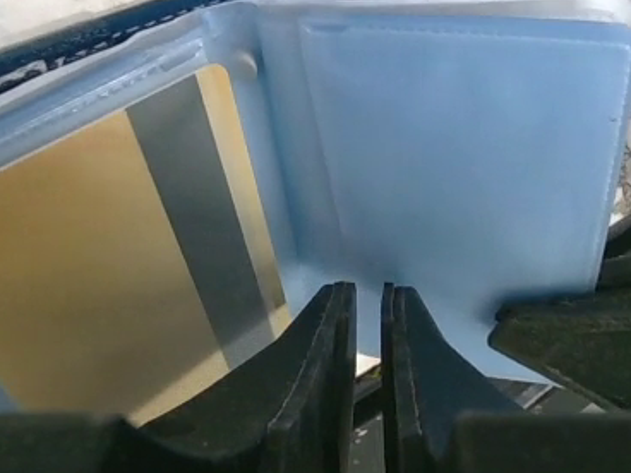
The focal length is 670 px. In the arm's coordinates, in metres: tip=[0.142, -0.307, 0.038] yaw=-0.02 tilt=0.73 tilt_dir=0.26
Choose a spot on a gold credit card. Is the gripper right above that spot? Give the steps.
Gold credit card: at (103, 271)
Going straight down, the gripper lands at: (361, 293)
Error right in the image ≈ -0.048 m
Error up in the image ≈ 0.030 m
Image right, in the arm's axes = (cos(yaw), sin(yaw)) = (cos(-0.02), sin(-0.02)) = (1.000, -0.020)
Image up, in the arm's axes = (-sin(yaw), cos(yaw)) = (0.020, 1.000)
Move = error right * image right + error up * image up = -0.048 * (1.000, -0.020) + 0.030 * (0.020, 1.000) = (-0.047, 0.031) m
Goal = tip + move = (0.142, -0.307) + (-0.047, 0.031) = (0.095, -0.276) m
Length of the move = sqrt((-0.047)^2 + 0.031^2) = 0.056 m
Lined up (within 0.02 m)? 0.056 >= 0.02, so no
